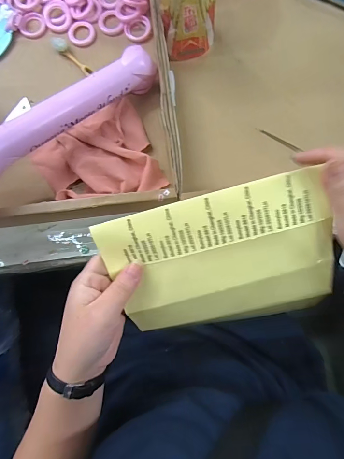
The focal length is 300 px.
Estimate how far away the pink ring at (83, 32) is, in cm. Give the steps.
Edges: (67, 34), (96, 34)
True size ≈ 4.0 cm
Size in the image = 96 - 67 = 29 px
Distance from the camera = focal length × true size / size in the image = 300 × 4.0 / 29 = 41.4 cm
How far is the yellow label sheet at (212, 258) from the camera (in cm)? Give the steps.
Edges: (110, 277), (332, 218)
True size ≈ 22.2 cm
Size in the image = √((332 - 110)² + (277 - 218)²) = 230 px
Distance from the camera = focal length × true size / size in the image = 300 × 22.2 / 230 = 29.0 cm
